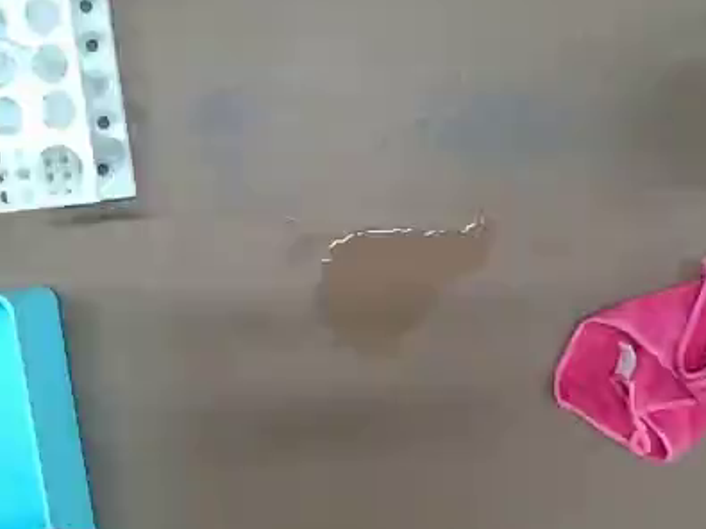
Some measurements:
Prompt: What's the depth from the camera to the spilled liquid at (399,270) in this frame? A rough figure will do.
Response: The spilled liquid at (399,270) sits about 55 cm away.

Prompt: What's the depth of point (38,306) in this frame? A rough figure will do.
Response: Point (38,306) sits about 49 cm away.

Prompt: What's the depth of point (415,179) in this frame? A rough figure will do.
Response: Point (415,179) sits about 54 cm away.

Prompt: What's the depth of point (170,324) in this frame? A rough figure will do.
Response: Point (170,324) sits about 54 cm away.

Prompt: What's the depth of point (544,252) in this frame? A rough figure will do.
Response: Point (544,252) sits about 55 cm away.

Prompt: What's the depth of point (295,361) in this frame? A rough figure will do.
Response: Point (295,361) sits about 55 cm away.

